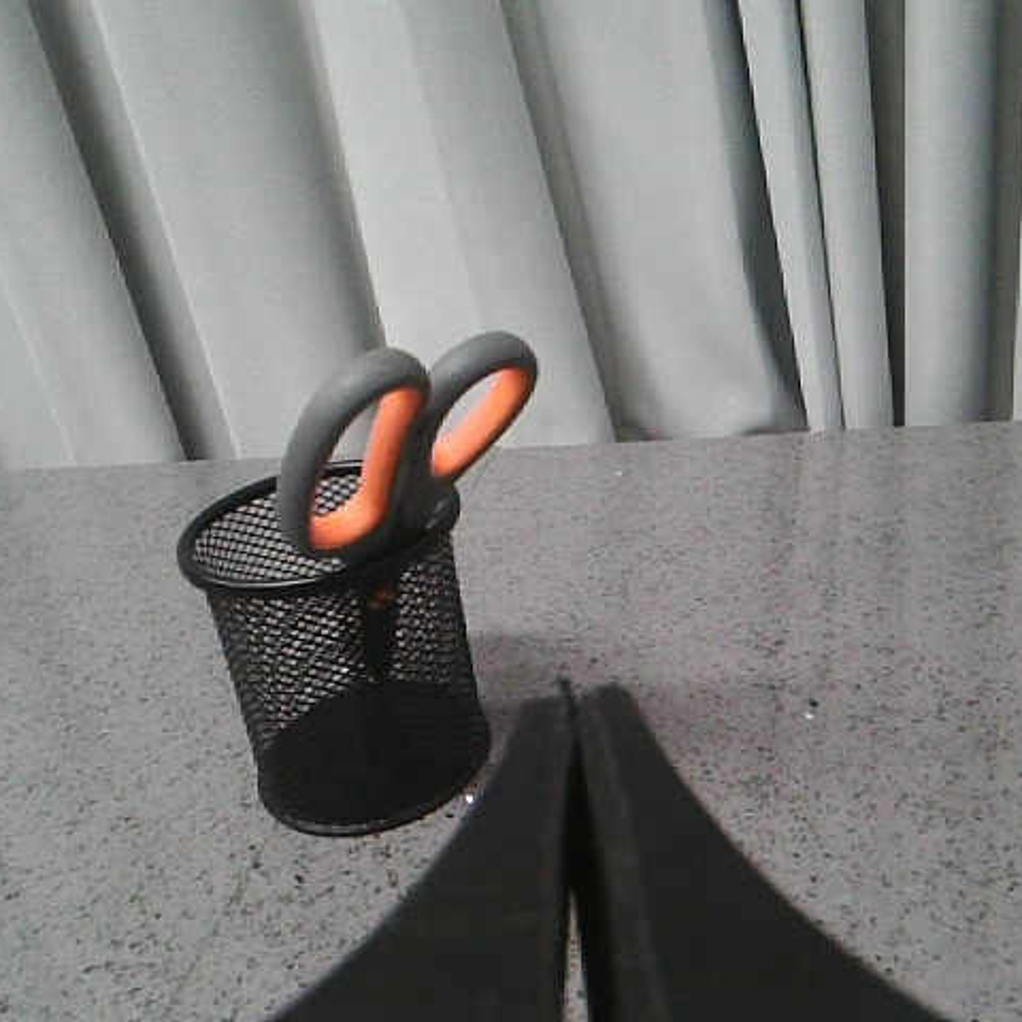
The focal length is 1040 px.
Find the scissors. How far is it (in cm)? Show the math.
Pixel: (411, 467)
Edge pixels: (299, 549), (468, 338)
Apparent size = sqrt((468 - 299)**2 + (549 - 338)**2) = 270 px
Real size ~ 6.9 cm
Depth = focal length * real size / apparent size = 1040 * 6.9 / 270 = 26.6 cm
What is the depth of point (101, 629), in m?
0.481
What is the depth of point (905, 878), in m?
0.294
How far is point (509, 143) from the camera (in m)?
0.550
